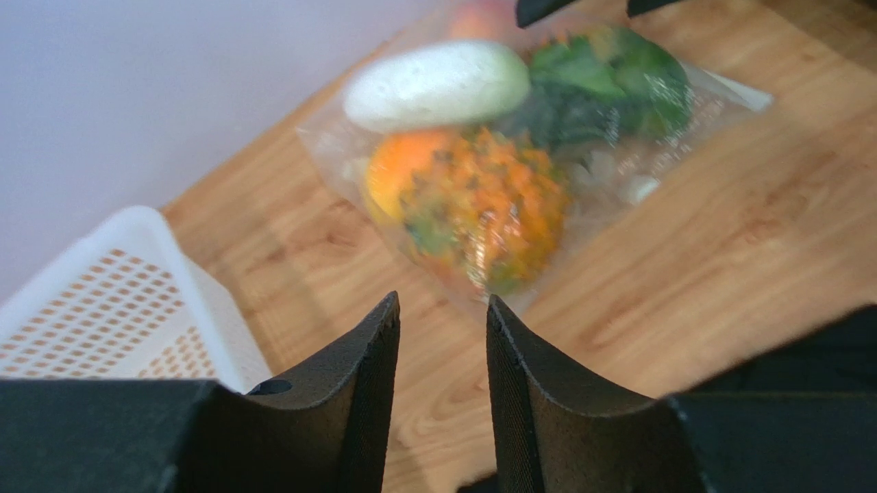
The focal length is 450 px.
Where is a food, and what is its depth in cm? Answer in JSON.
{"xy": [455, 83], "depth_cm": 27.8}
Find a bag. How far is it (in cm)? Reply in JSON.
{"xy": [507, 131], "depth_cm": 27.5}
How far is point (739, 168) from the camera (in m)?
0.31
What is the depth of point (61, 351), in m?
0.37
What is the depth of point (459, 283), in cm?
26.1
